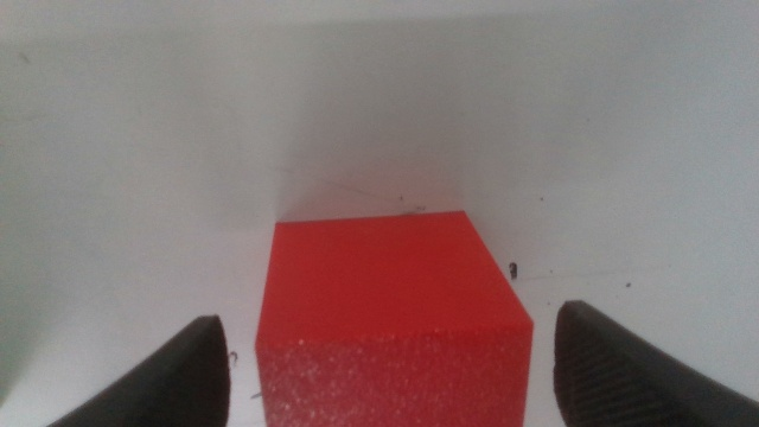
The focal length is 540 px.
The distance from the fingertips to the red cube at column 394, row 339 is 2.7 centimetres.
